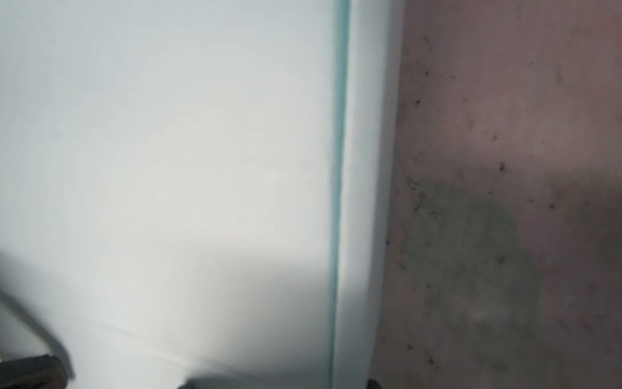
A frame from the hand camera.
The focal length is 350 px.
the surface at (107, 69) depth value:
68 mm.
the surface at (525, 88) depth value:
101 mm.
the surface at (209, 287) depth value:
77 mm.
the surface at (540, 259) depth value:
98 mm.
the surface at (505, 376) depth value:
99 mm.
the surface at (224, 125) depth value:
64 mm.
